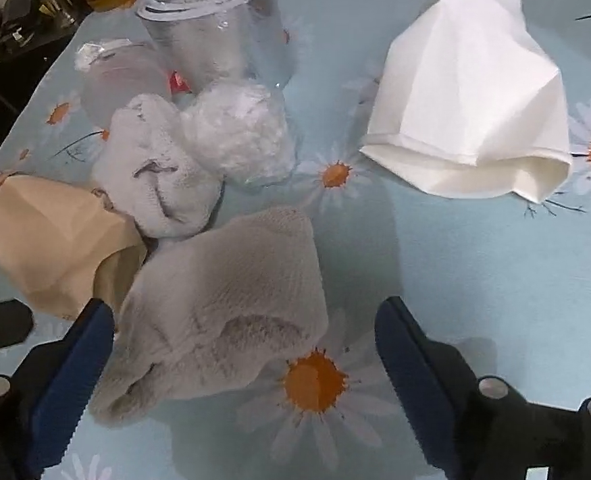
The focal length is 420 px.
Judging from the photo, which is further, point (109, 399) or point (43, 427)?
point (109, 399)

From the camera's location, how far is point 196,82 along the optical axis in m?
0.190

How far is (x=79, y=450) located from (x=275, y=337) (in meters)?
0.139

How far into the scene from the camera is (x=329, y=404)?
0.490 feet

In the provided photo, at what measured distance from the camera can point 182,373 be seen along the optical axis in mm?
126

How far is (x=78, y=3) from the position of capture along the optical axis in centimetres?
42.3

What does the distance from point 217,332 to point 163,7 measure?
5.45 inches

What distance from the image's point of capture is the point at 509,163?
5.57 inches

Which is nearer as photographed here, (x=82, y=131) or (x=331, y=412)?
(x=331, y=412)

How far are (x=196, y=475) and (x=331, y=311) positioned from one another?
0.299 ft

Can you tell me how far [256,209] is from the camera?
0.648 feet

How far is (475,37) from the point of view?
0.131m

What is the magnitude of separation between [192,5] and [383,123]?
3.73 inches

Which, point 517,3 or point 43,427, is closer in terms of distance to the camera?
point 43,427

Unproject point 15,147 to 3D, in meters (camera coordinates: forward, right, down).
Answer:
(0.335, -0.275, -0.088)

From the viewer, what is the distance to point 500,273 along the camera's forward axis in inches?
5.69

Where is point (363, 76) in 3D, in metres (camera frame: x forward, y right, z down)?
(0.207, 0.038, -0.086)
